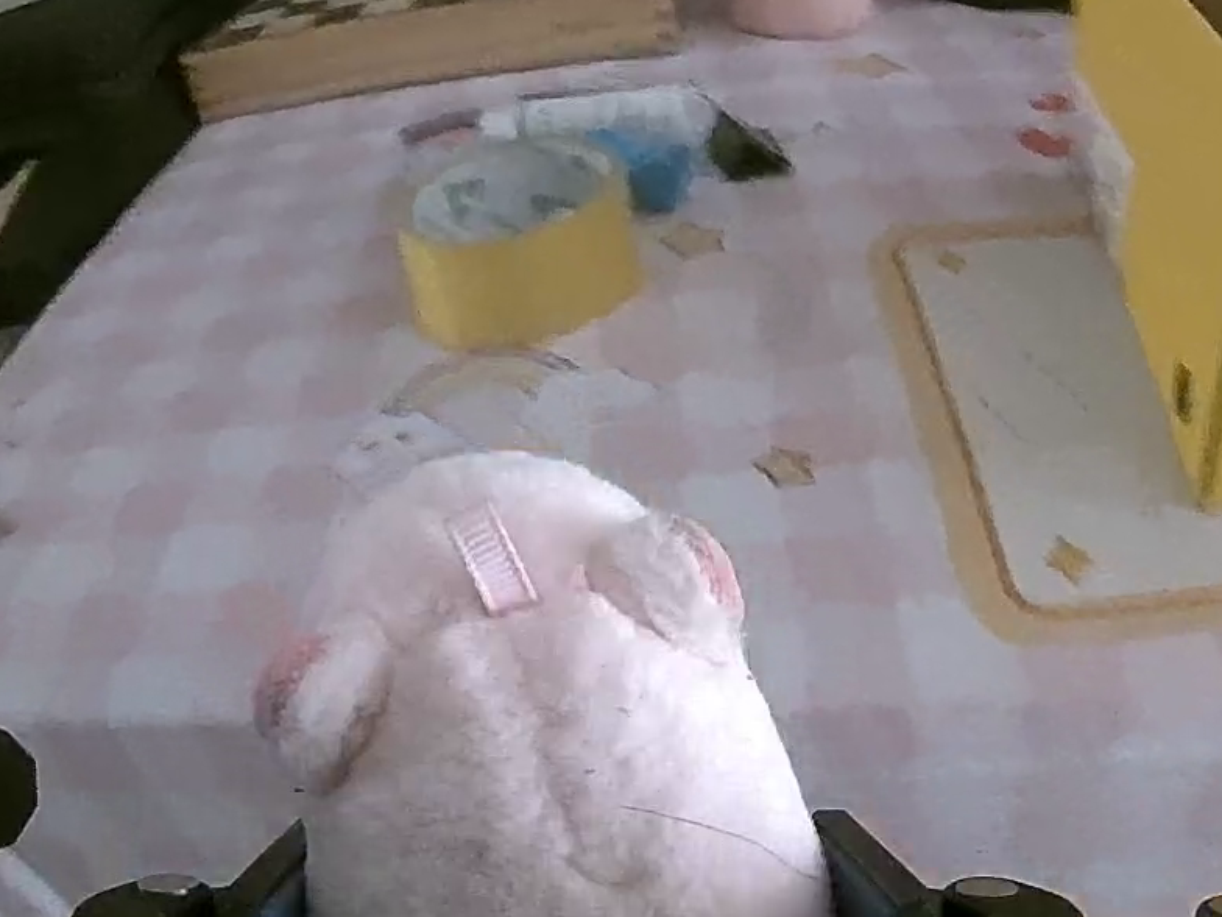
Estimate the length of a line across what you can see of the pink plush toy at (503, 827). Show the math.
Real size ≈ 4.6 cm
Opposite edges: (309, 853), (799, 789)
Size in pixels = √((799 - 309)² + (853 - 789)²) = 494 px
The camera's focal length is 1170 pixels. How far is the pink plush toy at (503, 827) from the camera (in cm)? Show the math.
Distance = focal length · real size / size in pixels = 1170 · 4.6 / 494 = 10.9 cm
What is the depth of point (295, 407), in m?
0.390
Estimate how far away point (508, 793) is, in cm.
9.9
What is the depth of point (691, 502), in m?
0.321
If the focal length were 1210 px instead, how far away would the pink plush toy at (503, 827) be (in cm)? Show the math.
Distance = focal length · real size / size in pixels = 1210 · 4.6 / 494 = 11.3 cm
